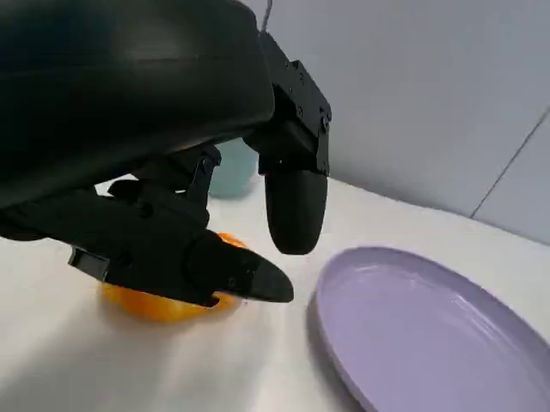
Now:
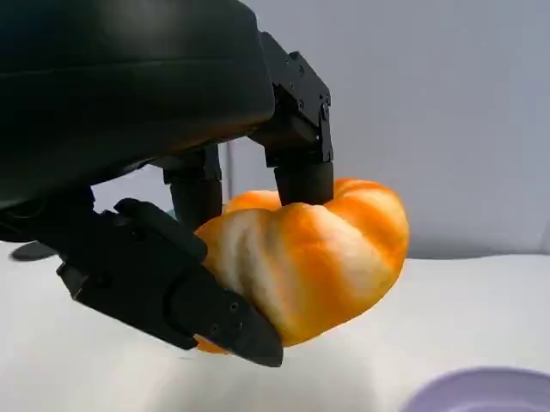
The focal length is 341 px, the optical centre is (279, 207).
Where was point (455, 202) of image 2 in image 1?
[416, 151]
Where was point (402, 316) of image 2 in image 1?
[351, 213]
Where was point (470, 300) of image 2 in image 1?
[402, 219]
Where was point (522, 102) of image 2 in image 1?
[492, 85]
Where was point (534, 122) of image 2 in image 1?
[495, 104]
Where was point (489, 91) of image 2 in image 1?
[471, 68]
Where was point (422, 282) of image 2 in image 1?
[372, 200]
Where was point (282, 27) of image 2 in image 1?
out of view
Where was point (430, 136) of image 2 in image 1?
[415, 92]
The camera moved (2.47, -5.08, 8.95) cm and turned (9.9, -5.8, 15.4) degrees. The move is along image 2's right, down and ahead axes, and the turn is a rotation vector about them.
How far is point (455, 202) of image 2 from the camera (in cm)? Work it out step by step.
Match in image 1: (416, 151)
Lens distortion: small
With the camera's turn undone = (416, 151) rotated by (-9.9, 5.8, -15.4) degrees = (441, 169)
Shift in y = 169 - 202 = -33 px
Pixels from centre = 169 - 207 = -38 px
Depth = (focal length * move down - pixels from centre * move ahead) / shift = (341 * (-5.08) - (-38) * 8.95) / (-33) = (-1732.28 - (-340.1)) / (-33) = -1392.18 / (-33) = 42.2 cm
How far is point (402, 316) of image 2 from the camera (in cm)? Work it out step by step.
Match in image 1: (351, 213)
Lens distortion: small
With the camera's turn undone = (351, 213) rotated by (-9.9, 5.8, -15.4) degrees = (396, 248)
Shift in y = 248 - 316 = -68 px
Pixels from centre = 248 - 207 = 41 px
Depth = (focal length * move down - pixels from centre * move ahead) / shift = (341 * (-5.08) - 41 * 8.95) / (-68) = (-1732.28 - 366.95) / (-68) = -2099.23 / (-68) = 30.9 cm
